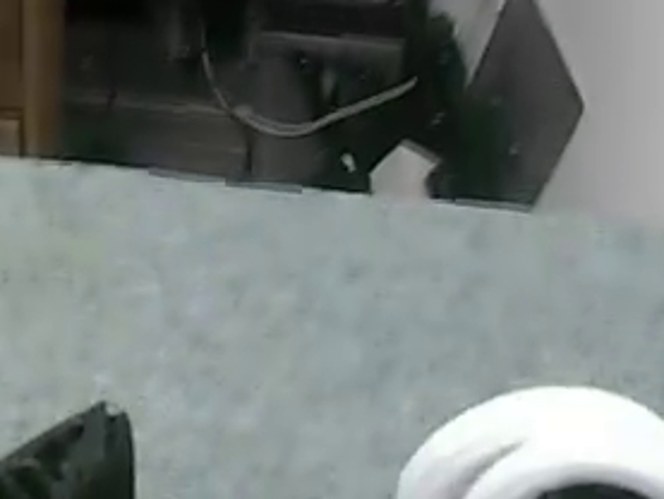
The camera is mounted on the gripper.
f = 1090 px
pixel (x=614, y=351) distance to camera - 40.9 cm
pixel (x=351, y=495) distance from pixel (x=5, y=262) - 14.8 cm
which nearer pixel (x=5, y=262) or pixel (x=569, y=85) - pixel (x=5, y=262)
lens-to-pixel (x=351, y=447) distance - 35.9 cm
extra camera distance pixel (x=320, y=13) compared to pixel (x=351, y=495) - 130.9 cm
